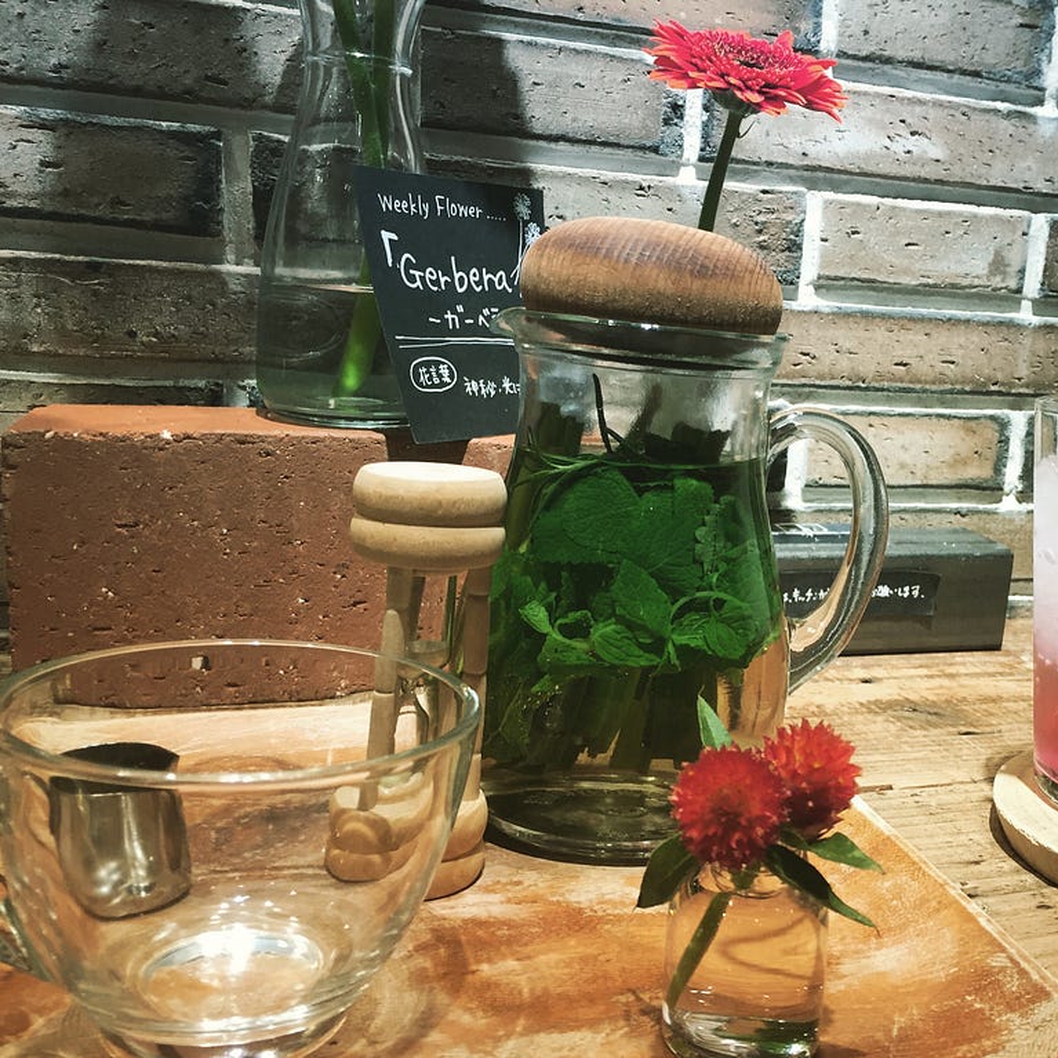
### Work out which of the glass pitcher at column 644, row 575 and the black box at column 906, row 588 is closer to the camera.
glass pitcher

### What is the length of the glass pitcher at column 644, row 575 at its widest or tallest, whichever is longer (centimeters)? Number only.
12.8

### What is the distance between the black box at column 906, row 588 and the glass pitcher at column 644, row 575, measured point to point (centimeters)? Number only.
25.1

